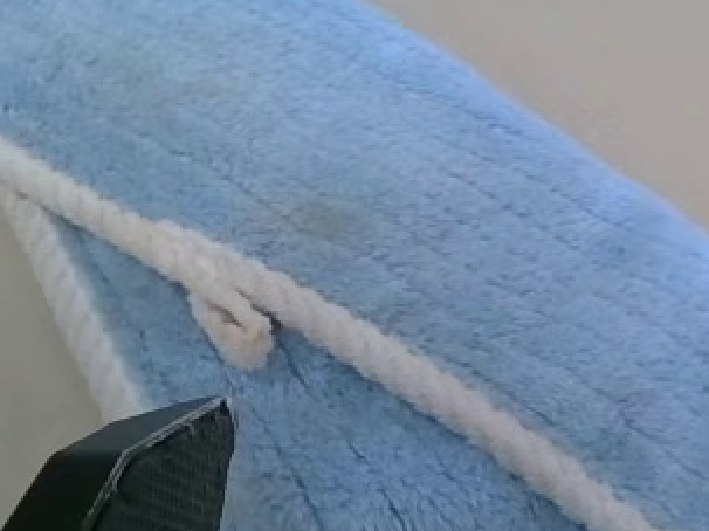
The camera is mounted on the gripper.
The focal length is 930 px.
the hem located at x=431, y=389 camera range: 16.5 centimeters.
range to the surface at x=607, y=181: 20.6 centimeters.
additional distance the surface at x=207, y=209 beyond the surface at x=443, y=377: 2.8 centimeters.
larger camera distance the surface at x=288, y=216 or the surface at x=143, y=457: The surface at x=288, y=216.
